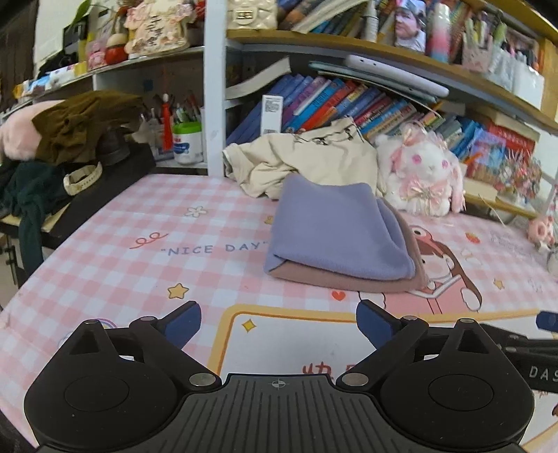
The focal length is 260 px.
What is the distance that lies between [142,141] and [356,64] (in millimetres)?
567

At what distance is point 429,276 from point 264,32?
528 millimetres

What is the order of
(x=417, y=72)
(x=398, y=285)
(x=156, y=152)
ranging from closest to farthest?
(x=398, y=285), (x=417, y=72), (x=156, y=152)

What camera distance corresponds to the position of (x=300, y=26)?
34.2 cm

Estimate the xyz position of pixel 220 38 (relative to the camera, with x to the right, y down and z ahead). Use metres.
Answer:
(-0.117, -0.398, 0.389)

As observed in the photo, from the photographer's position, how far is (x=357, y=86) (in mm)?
494

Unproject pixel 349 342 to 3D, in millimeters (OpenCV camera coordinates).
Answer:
(71, 104, 245)

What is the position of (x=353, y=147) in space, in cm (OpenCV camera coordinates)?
(15.3, -19.5, 50.4)

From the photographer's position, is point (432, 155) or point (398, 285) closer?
point (398, 285)

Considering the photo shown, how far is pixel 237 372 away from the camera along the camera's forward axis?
0.696 feet

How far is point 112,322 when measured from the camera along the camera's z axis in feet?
0.775

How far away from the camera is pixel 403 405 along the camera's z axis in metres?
0.047

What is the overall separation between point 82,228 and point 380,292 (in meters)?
0.499

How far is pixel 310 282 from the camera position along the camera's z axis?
11.96 inches

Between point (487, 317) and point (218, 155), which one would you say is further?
point (218, 155)

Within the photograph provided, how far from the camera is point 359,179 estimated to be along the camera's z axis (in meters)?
0.479

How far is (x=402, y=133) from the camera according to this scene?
44.7cm

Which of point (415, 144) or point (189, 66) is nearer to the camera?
point (415, 144)

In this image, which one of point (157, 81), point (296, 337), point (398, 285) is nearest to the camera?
point (296, 337)

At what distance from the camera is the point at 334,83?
494mm

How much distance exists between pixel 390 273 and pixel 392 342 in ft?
0.719

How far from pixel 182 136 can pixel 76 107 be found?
296 millimetres

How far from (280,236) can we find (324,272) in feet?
0.218
